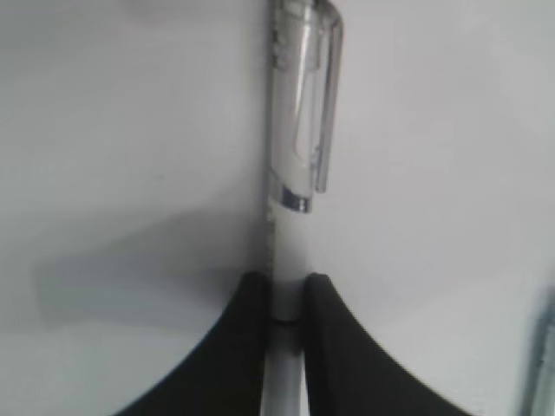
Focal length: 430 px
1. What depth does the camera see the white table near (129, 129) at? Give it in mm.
Approximately 105 millimeters.
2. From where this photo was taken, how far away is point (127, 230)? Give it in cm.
Close to 11.3 centimeters.
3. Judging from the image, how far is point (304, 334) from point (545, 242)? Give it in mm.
That's roughly 86 millimeters.
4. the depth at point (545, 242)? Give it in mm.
The depth is 140 millimeters.
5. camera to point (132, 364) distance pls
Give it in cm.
12.6 centimeters.
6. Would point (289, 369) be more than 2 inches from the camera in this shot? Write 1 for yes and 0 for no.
1
